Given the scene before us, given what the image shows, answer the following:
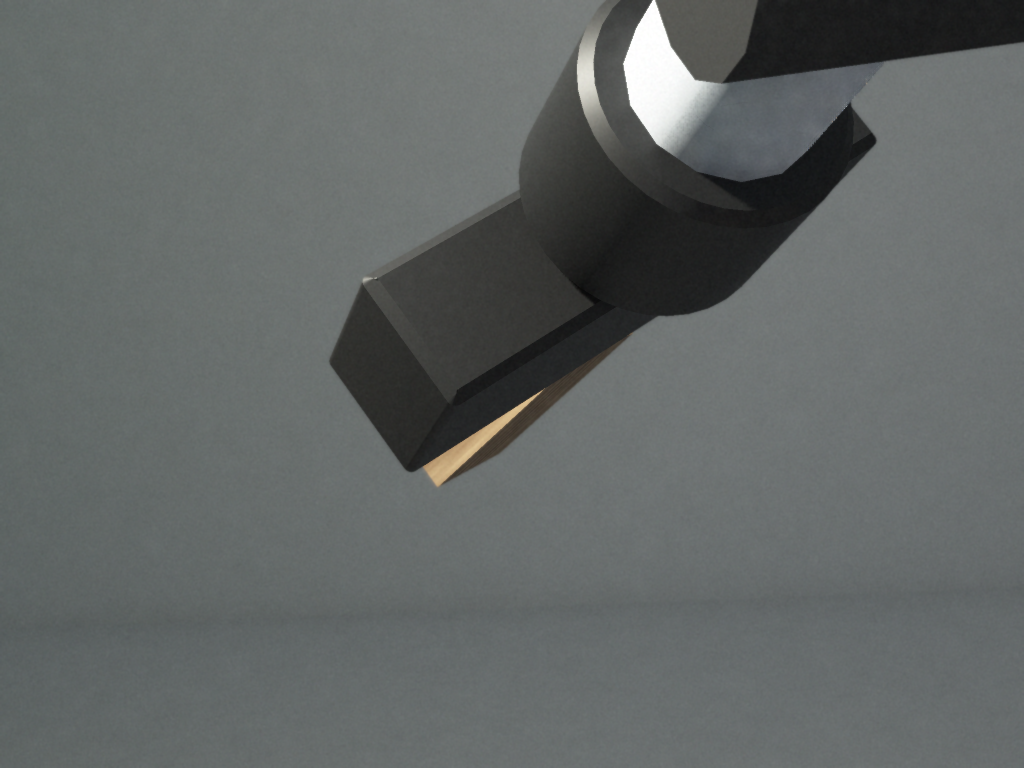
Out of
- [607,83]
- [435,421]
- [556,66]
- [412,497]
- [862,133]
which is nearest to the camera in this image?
[607,83]

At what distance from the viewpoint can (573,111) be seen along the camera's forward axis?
14.15 inches

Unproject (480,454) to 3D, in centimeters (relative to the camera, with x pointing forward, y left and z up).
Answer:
(53.8, 1.1, -2.4)

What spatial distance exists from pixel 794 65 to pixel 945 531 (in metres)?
2.995

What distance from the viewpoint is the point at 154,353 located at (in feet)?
10.893

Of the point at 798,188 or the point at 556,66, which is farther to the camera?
the point at 556,66

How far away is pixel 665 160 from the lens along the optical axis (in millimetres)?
351

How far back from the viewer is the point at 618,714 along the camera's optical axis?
9.254ft

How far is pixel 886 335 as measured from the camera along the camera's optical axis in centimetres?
305.9

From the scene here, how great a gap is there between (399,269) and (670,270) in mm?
67

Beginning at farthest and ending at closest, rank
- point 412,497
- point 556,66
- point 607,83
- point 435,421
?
point 412,497
point 556,66
point 435,421
point 607,83

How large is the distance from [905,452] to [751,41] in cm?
294.2

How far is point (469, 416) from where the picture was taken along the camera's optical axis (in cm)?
40.5

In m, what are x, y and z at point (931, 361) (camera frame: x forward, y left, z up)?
(3.059, -0.829, 0.044)

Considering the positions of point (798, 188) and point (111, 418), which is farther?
point (111, 418)

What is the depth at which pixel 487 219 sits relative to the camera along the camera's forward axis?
398 mm

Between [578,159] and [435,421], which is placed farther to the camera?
[435,421]

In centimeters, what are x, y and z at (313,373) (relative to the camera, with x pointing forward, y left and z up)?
(327.4, 42.0, 2.2)

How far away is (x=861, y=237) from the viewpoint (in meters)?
3.015

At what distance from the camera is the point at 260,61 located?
3110mm

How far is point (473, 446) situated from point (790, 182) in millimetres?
196

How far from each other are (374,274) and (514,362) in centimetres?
4.1
